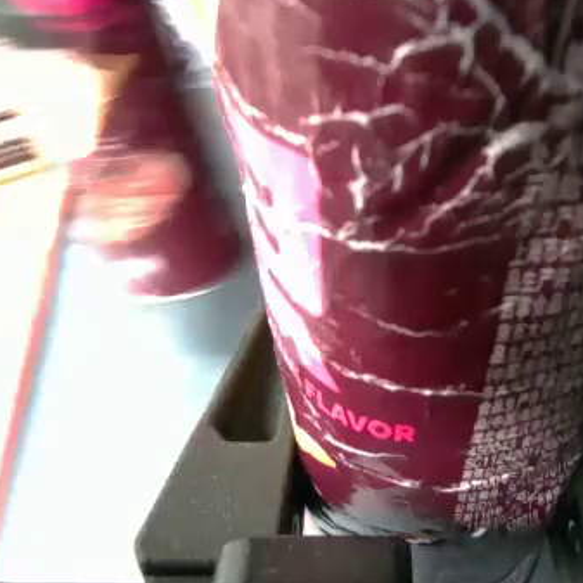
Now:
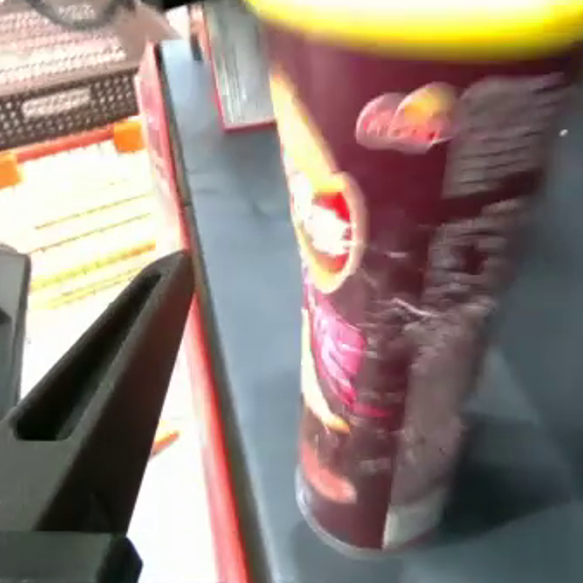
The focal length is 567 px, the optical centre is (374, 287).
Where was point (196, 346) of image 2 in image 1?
[6, 442]
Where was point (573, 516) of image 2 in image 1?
out of view
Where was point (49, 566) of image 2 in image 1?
on the gripper
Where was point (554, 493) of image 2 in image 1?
out of view
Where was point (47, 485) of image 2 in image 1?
on the gripper
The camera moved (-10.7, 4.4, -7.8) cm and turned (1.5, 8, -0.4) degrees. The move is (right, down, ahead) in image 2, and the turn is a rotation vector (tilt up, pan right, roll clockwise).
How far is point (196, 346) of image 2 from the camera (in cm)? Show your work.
Same point in image 1: (6, 442)
Lens distortion: small
Without the rotation = (6, 442) rotated by (-1.5, -8, 0.4) degrees = (-124, 473)
Parallax in x = -124 − 196 = -320 px
Pixels from centre = -124 − 374 = -498 px
Depth = (focal length × move right − pixels from centre × move ahead) / parallax = (567 × (-10.7) − (-498) × (-7.8)) / (-320) = (-6066.9 − 3884.4) / (-320) = -9951.3 / (-320) = 31.1 cm
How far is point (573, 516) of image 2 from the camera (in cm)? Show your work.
Same point in image 1: out of view, so can't triangulate
Depth by eye ≈ 24.4 cm
